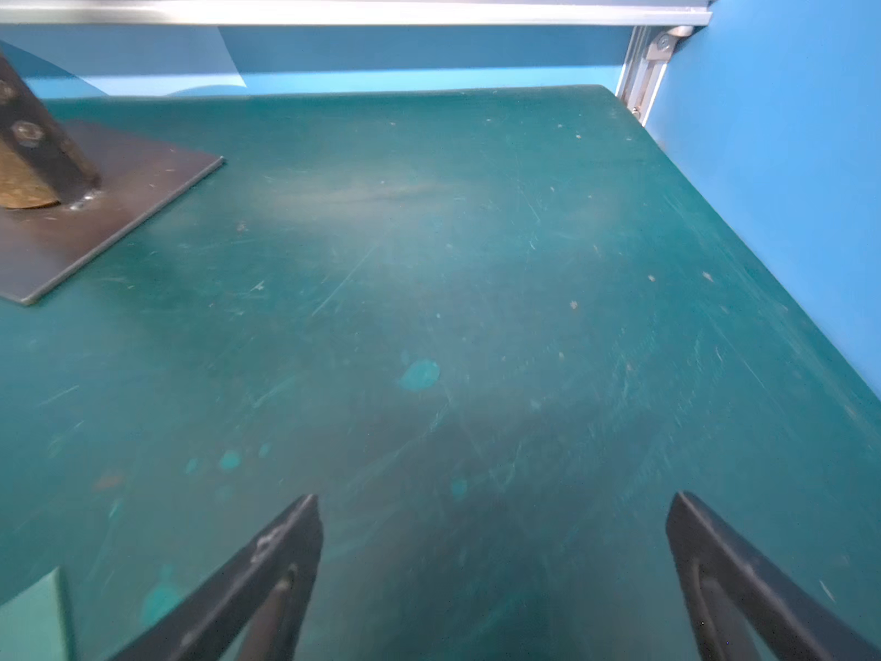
Tool frame: the metal plate at x=75, y=229's up/down offset from the tool axis? Report lengths in centimetres. 2.4 centimetres up
How far left/right must the TCP travel to sit in line with the metal plate at x=75, y=229? Report lengths in centimetres. 27.2 centimetres to the left
The metal plate at x=75, y=229 — how far ahead of the fingertips along the approach axis? Report lengths in centimetres. Approximately 16.8 centimetres
